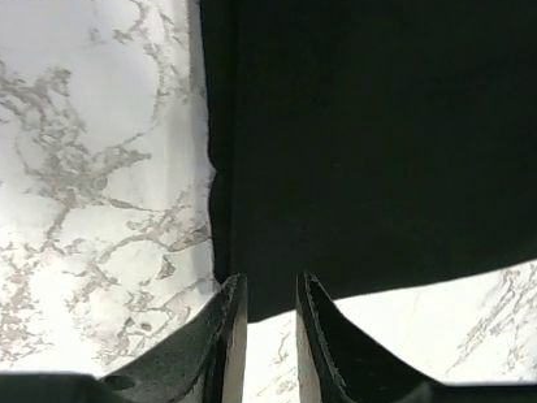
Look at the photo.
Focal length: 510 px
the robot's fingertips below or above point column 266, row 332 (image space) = Above.
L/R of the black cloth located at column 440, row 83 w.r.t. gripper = Right.
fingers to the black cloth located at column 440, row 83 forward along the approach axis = 2.8 inches.
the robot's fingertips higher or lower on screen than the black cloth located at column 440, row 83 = Lower.
